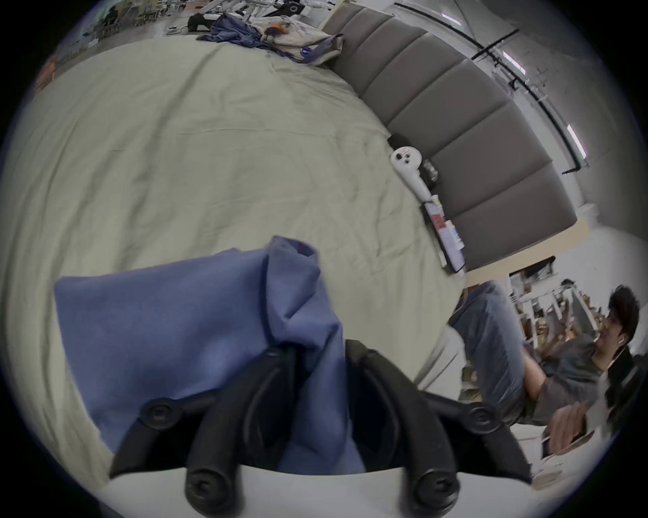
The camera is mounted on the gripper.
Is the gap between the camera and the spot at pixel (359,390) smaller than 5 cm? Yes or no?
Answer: No
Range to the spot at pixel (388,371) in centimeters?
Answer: 6.8
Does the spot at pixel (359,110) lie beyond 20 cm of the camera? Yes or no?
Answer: Yes
